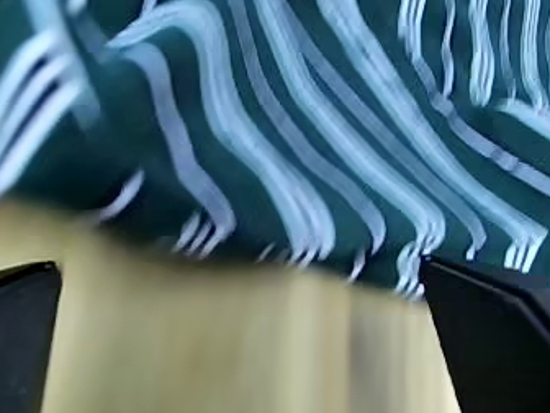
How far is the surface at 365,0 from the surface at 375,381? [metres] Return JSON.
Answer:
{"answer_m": 0.130}
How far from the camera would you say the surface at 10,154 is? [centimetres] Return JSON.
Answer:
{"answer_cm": 9.7}
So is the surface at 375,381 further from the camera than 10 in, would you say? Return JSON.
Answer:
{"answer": false}
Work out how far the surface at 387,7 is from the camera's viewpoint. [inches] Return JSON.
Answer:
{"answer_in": 7.4}
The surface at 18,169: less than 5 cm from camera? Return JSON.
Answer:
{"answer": false}
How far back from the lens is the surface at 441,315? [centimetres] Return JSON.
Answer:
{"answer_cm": 9.7}
